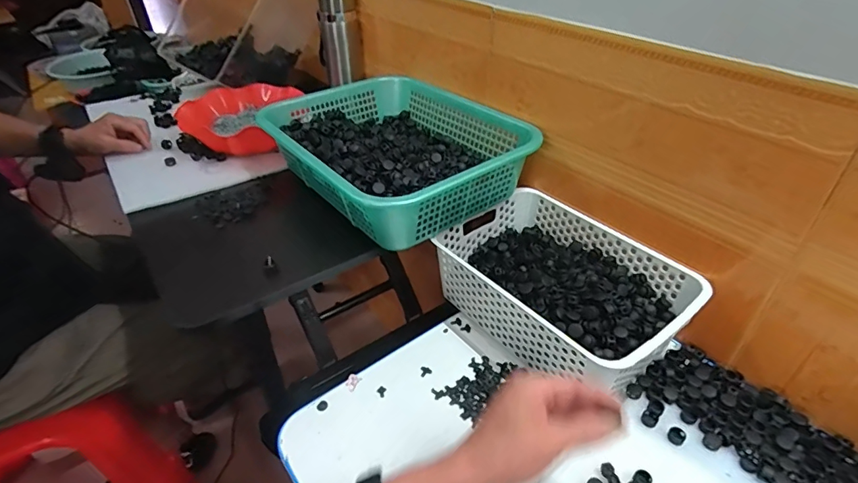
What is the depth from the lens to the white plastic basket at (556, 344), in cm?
63.9
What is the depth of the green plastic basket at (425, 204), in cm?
73.5
